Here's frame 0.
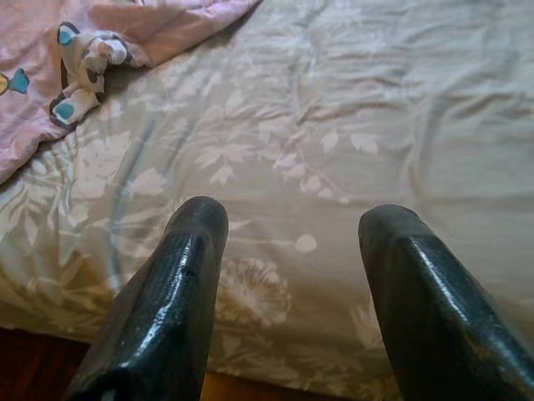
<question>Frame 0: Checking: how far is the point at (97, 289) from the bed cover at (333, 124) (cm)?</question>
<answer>Roughly 33.7 centimetres in a straight line.</answer>
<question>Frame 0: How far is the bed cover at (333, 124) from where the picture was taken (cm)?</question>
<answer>I'd estimate 41.9 centimetres.</answer>
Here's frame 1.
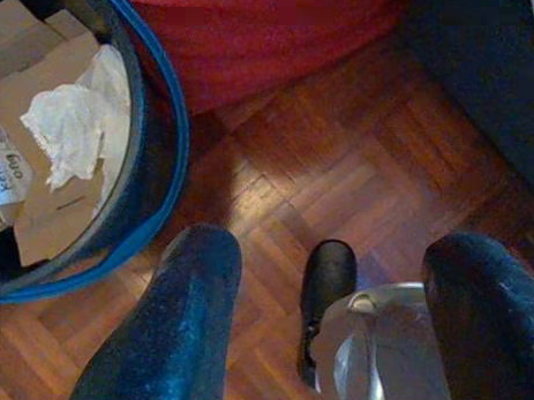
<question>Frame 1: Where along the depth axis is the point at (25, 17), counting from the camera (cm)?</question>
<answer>Maybe 45.2 centimetres.</answer>
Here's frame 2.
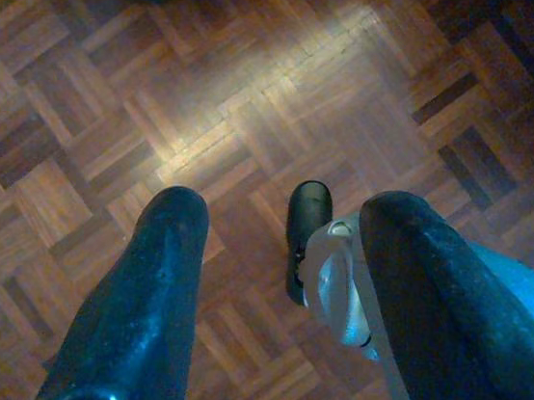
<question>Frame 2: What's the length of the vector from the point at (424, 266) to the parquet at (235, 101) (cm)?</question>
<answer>Around 61.0 centimetres, point to point.</answer>
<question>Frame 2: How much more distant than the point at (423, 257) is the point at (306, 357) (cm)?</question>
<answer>My estimate is 59.2 centimetres.</answer>
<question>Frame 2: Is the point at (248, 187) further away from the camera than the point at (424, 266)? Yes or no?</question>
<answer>yes</answer>
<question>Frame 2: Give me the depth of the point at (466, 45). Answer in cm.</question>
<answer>Roughly 64.6 centimetres from the viewpoint.</answer>
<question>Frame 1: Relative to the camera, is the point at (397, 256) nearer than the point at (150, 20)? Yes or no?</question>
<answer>no</answer>
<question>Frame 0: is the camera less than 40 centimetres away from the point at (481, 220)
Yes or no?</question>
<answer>yes</answer>
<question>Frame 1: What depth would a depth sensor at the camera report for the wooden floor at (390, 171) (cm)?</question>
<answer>62.0 centimetres or so.</answer>
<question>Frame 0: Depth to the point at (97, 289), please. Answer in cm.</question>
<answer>About 36.5 centimetres from the camera.</answer>
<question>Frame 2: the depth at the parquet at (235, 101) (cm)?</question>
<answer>Around 64.7 centimetres.</answer>
